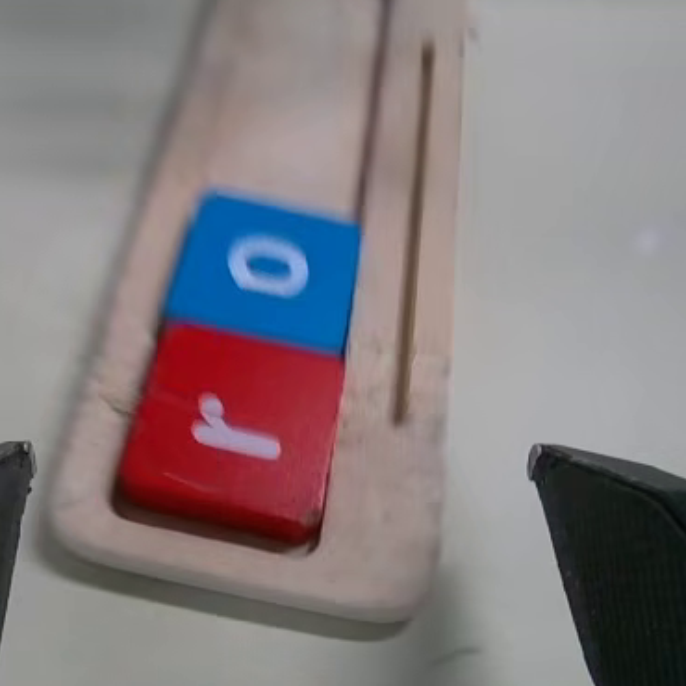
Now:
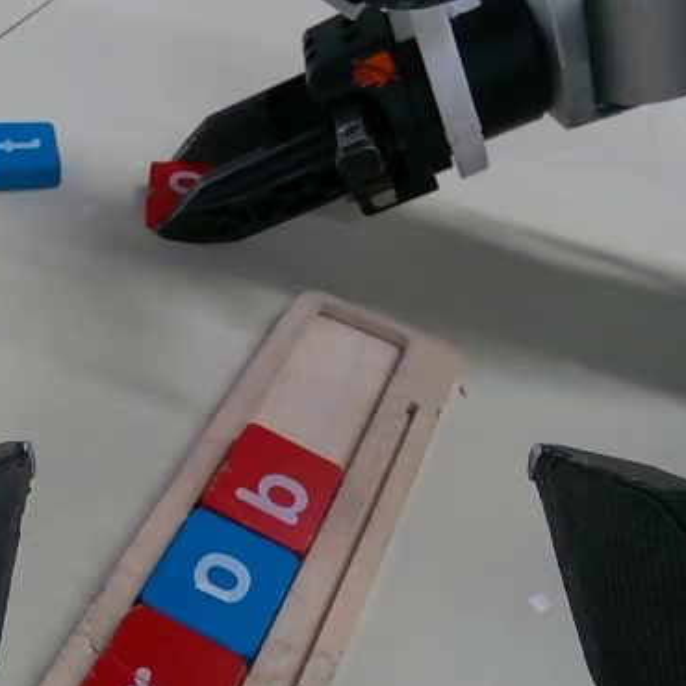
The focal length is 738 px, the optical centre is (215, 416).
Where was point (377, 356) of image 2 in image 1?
[359, 10]
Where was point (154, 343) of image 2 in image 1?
[68, 38]
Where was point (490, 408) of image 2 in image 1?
[512, 46]
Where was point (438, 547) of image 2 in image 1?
[511, 203]
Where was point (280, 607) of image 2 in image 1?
[354, 299]
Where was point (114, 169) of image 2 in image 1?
out of view
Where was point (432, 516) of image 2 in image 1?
[492, 170]
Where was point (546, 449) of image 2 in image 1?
on the gripper
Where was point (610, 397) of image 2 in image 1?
[639, 16]
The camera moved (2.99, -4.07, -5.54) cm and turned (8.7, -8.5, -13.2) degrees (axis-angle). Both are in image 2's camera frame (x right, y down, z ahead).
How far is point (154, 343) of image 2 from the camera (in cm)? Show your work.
Match in image 1: (68, 38)
Lens distortion: small
Without the rotation = (68, 38) rotated by (-8.7, 8.5, 13.2) degrees = (255, 163)
Parallax in y = 163 − 343 = -180 px
Pixels from centre = 163 − 416 = -253 px
Depth = (focal length × move down − pixels from centre × move ahead) / parallax = (738 × (-4.07) − (-253) × (-5.54)) / (-180) = (-3003.66 − 1401.62) / (-180) = -4405.28 / (-180) = 24.5 cm
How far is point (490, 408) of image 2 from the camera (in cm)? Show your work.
Match in image 1: (512, 46)
Lens distortion: small
Without the rotation = (512, 46) rotated by (-8.7, 8.5, 13.2) degrees = (694, 243)
Parallax in x = 694 − 490 = 204 px
Pixels from centre = 694 − 215 = 479 px
Depth = (focal length × move right − pixels from centre × move ahead) / parallax = (738 × 2.99 − 479 × (-5.54)) / 204 = (2206.62 − (-2653.66)) / 204 = 4860.28 / 204 = 23.8 cm
